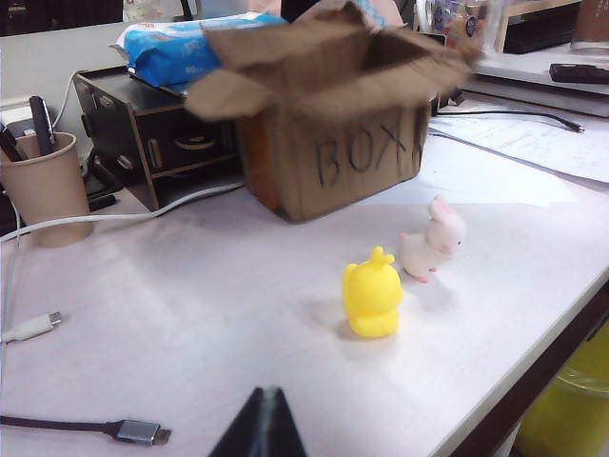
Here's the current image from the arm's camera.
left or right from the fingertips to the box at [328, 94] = Right.
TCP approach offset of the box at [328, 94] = 30.0 centimetres.
